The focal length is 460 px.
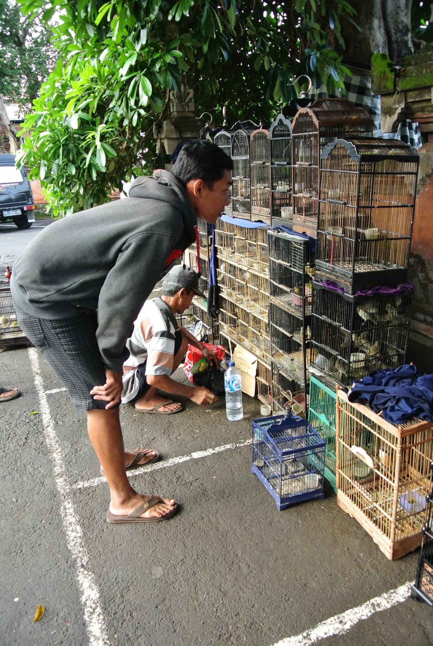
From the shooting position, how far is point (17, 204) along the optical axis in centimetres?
1764

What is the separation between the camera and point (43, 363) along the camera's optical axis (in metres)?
5.63

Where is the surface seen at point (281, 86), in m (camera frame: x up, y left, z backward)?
(2.32, -0.63, -4.50)

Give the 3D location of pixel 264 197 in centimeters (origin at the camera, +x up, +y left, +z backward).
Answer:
(115, -44, -423)

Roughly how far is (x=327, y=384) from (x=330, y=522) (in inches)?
35.5

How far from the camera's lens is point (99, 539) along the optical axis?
2.91 metres

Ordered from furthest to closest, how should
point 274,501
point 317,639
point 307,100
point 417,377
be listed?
point 307,100 > point 274,501 > point 417,377 > point 317,639

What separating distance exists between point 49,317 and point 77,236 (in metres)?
0.49

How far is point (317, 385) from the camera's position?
3342mm

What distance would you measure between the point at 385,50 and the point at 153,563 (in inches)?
187

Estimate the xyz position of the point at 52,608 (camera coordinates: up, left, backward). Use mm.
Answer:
(-1522, 875, -2455)

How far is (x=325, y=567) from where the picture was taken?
263 centimetres

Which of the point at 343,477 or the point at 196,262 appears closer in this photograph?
the point at 343,477

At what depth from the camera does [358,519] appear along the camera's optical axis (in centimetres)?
290

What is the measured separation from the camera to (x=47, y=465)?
3699mm

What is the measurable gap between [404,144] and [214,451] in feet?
8.67

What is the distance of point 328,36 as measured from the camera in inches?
180

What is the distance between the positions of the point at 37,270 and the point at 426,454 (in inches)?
93.7

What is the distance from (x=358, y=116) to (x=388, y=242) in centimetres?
94

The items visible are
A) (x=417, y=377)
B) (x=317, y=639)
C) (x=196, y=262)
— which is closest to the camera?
(x=317, y=639)

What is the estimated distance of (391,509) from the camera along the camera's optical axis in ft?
8.80

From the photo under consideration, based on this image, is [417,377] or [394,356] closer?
[417,377]

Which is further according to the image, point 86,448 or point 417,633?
point 86,448
